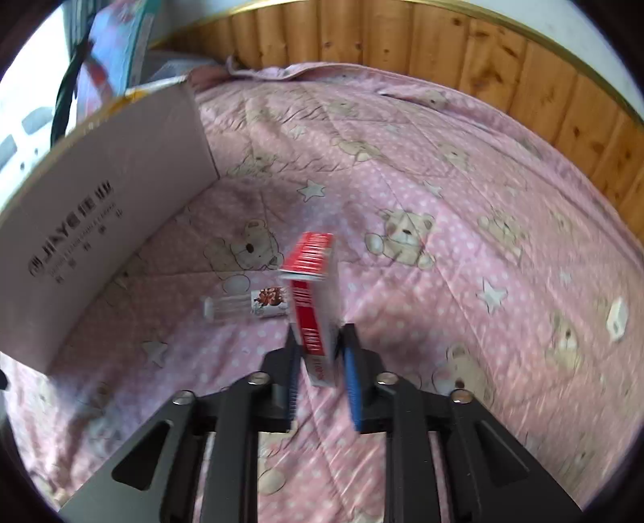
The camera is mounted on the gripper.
How much farther from the camera is point (408, 218) than point (174, 293)? Give it in millimeters. Return JSON.
Answer: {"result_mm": 30}
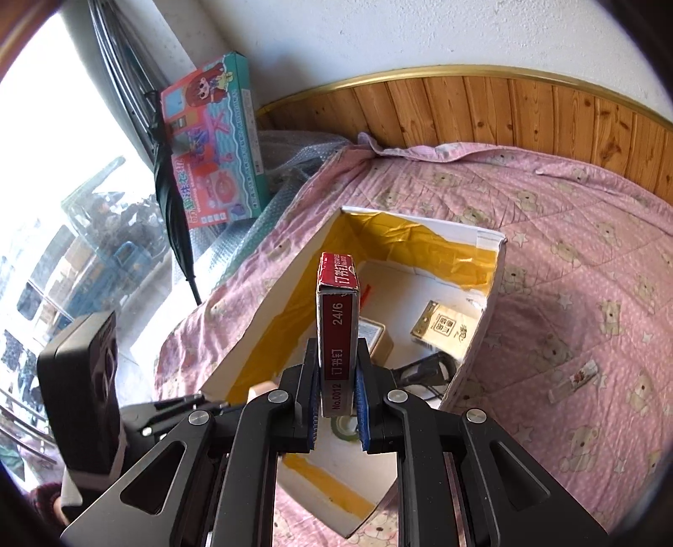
How much farther from the camera is point (344, 66) than point (302, 298)? Give it in millimeters. Return JSON.
Answer: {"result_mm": 123}
